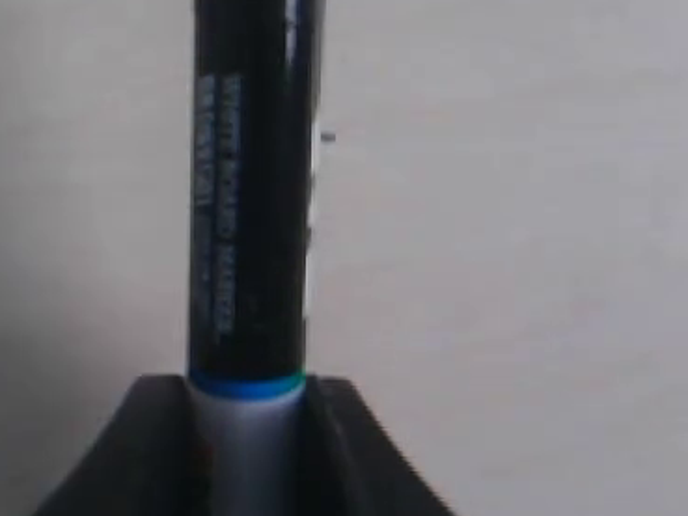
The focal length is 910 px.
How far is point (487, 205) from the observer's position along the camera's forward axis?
15.1cm

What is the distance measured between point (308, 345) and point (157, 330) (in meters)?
0.024

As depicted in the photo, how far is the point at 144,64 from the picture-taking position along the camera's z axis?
0.458ft

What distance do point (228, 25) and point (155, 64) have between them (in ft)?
0.161

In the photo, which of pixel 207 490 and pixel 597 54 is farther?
pixel 597 54

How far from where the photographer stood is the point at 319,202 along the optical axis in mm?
146

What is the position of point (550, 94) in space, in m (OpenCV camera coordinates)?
(0.033, -0.026, 0.150)

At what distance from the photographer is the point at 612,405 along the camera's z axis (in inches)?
6.24

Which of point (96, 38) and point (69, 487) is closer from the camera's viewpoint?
point (69, 487)

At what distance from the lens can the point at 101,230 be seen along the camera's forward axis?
14.2 centimetres

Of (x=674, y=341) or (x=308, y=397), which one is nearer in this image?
(x=308, y=397)

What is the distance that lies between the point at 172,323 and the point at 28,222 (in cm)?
2.8

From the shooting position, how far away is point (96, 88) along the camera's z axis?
139 millimetres

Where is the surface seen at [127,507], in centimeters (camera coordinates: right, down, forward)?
(-2.0, 2.3, 8.4)

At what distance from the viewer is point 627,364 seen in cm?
15.8

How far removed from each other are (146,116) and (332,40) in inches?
1.25

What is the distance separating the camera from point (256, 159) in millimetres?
97
